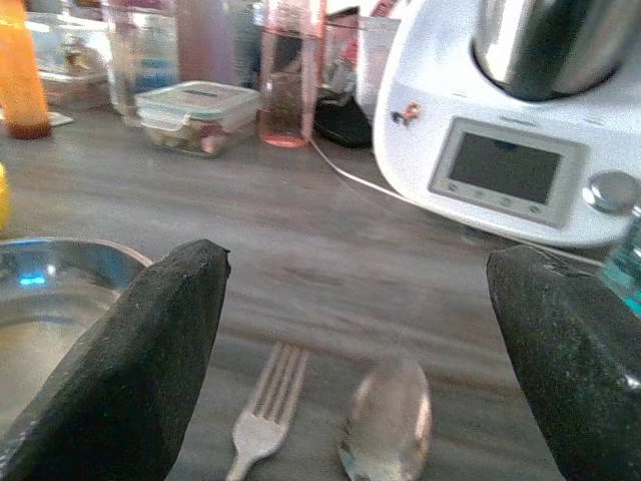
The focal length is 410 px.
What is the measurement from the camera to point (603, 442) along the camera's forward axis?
6.2cm

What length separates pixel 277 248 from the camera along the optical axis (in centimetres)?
33.3

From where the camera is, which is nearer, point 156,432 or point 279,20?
point 156,432

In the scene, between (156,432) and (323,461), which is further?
(323,461)

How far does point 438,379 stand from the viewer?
0.752ft

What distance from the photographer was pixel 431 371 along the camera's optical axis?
234 mm

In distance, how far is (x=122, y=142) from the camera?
1.657ft

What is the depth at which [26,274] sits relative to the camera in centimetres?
24.4

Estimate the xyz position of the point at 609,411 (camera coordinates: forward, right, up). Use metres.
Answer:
(0.060, 0.043, -0.026)

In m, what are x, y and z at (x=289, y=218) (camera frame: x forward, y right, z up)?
(0.379, -0.027, 0.015)

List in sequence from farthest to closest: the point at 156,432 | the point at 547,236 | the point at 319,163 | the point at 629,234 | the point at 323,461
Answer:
1. the point at 319,163
2. the point at 547,236
3. the point at 629,234
4. the point at 323,461
5. the point at 156,432

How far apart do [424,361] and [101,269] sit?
203 mm

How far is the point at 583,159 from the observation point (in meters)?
0.366

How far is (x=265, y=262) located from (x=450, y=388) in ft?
0.521

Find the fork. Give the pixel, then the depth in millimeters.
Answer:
(262, 411), 198 millimeters

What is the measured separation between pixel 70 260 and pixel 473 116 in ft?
1.217

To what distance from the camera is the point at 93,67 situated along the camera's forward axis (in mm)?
588

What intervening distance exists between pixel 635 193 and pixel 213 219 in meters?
0.365
